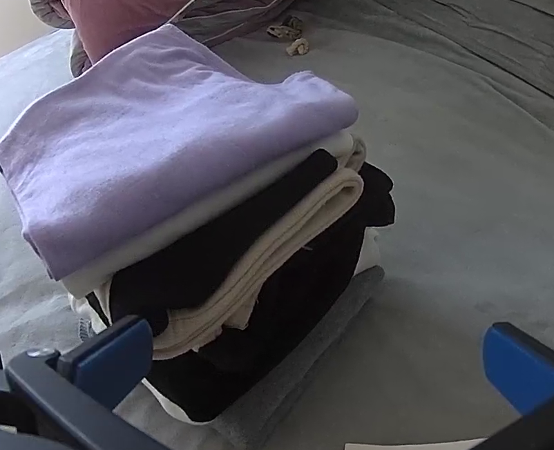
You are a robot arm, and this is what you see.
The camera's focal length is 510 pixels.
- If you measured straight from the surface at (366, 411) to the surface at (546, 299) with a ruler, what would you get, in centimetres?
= 12.0
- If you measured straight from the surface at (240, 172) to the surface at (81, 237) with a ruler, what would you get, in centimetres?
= 7.1
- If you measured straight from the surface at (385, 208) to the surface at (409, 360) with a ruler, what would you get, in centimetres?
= 8.2
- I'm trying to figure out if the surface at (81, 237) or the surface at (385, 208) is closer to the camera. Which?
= surface at (81, 237)
